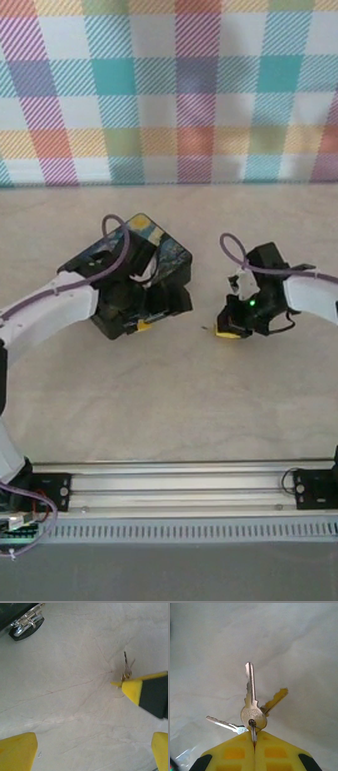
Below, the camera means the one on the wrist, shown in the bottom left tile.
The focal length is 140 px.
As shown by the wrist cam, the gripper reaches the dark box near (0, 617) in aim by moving up.
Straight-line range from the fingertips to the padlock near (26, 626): nine centimetres.
